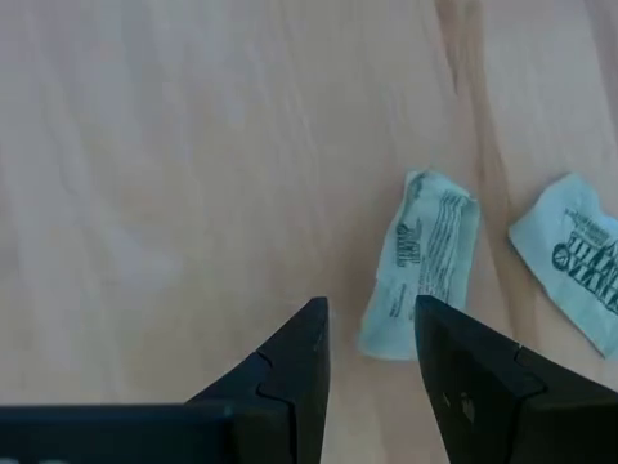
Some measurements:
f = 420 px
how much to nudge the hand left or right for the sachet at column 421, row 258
Right: 0.017 m

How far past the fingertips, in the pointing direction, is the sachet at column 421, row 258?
0.019 m

